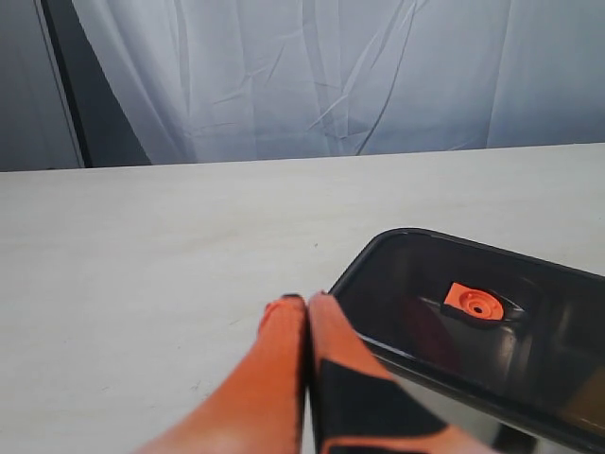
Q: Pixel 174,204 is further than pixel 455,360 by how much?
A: 30.7 cm
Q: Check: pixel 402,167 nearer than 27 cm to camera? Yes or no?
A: no
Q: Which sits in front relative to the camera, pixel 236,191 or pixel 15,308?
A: pixel 15,308
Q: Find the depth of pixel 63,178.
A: 64.8 cm
